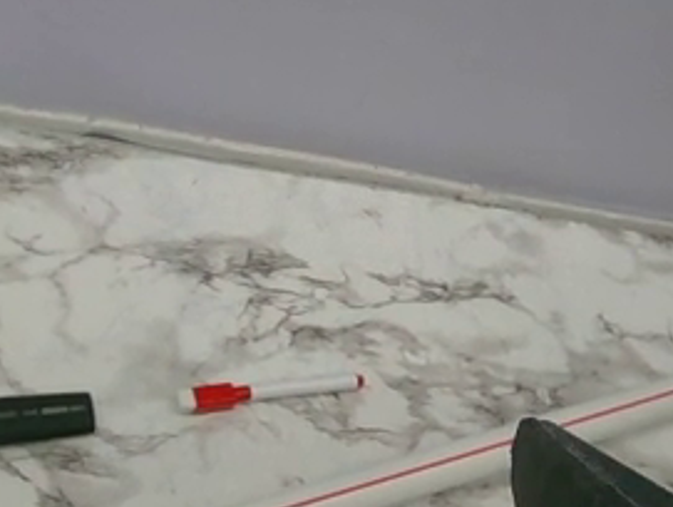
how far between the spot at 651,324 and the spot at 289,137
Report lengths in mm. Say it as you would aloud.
two hundred seventy-eight millimetres
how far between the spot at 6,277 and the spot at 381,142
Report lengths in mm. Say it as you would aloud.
two hundred sixty-five millimetres
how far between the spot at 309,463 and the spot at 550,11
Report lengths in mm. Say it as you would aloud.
two hundred ninety-three millimetres
